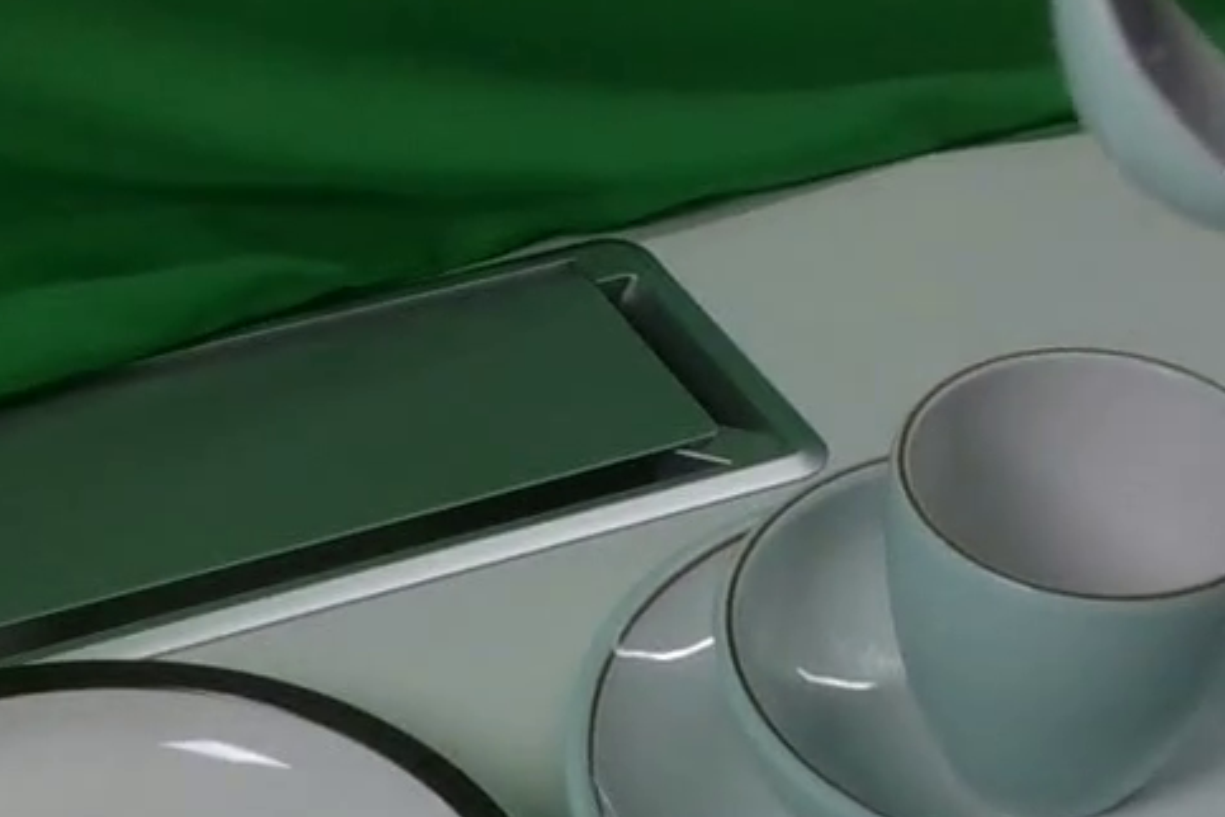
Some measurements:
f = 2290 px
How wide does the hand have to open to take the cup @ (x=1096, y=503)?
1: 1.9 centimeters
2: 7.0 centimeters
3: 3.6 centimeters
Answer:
2
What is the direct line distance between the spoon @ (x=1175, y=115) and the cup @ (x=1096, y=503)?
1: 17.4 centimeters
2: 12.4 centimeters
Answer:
1
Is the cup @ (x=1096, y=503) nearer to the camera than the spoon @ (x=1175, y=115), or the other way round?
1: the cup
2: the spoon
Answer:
2
